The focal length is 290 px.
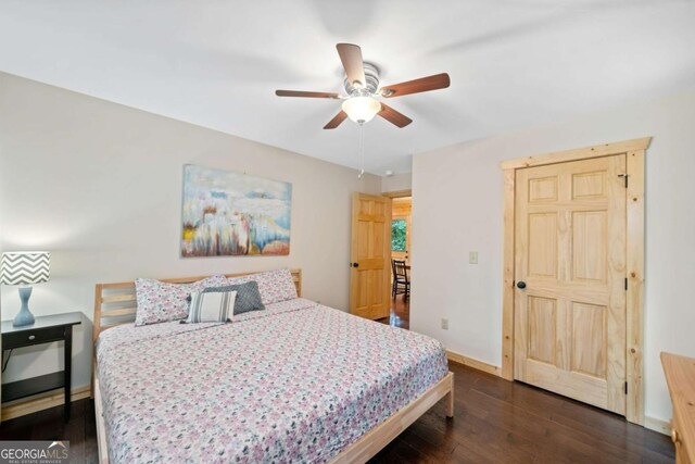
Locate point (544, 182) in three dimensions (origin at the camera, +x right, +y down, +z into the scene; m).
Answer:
(1.82, -0.46, 2.64)

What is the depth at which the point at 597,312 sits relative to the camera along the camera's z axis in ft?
7.72

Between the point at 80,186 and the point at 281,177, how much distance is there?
1886 millimetres

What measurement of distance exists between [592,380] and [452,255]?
1551 mm

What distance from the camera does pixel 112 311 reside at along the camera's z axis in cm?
238

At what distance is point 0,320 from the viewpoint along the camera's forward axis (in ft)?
6.48

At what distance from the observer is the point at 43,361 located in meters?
2.17

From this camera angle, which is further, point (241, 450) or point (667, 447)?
point (667, 447)

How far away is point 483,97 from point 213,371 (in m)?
2.62

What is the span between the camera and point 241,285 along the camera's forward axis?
282cm

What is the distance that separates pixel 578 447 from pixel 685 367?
1.18 m

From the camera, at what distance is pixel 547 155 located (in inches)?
103

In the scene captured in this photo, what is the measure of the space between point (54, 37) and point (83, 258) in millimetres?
1559

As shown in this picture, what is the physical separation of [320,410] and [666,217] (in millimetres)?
2708

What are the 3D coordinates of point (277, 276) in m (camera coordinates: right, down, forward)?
(-0.81, 0.51, 3.31)

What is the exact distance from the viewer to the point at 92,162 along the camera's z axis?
93.1 inches

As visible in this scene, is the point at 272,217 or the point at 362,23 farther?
the point at 272,217

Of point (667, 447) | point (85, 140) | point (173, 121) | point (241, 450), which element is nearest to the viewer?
point (241, 450)

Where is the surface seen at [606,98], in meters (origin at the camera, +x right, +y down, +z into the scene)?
(1.97, -1.01, 2.18)

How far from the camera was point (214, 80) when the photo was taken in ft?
6.77

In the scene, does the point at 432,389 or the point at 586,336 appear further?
the point at 586,336

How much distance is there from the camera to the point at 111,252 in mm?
2451

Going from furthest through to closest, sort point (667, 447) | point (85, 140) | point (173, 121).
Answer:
1. point (173, 121)
2. point (85, 140)
3. point (667, 447)
